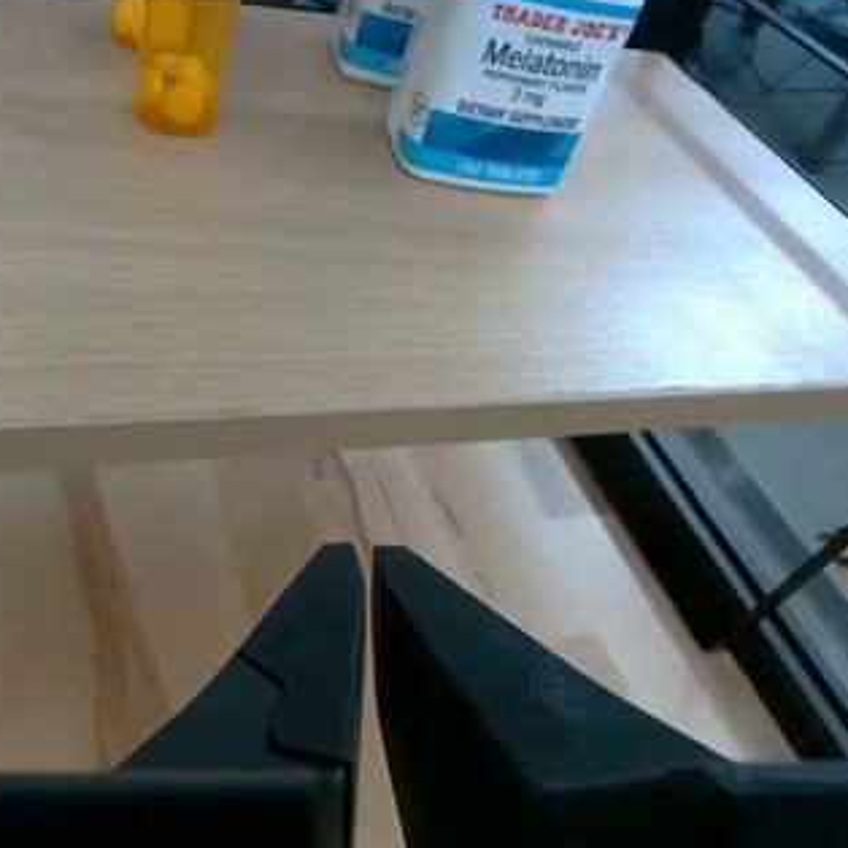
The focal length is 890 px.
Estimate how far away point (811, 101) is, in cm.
307.3
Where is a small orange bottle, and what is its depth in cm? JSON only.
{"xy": [193, 58], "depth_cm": 22.1}
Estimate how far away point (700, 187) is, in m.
0.282
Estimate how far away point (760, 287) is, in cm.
24.4
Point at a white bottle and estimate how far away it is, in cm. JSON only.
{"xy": [530, 20], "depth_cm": 21.1}
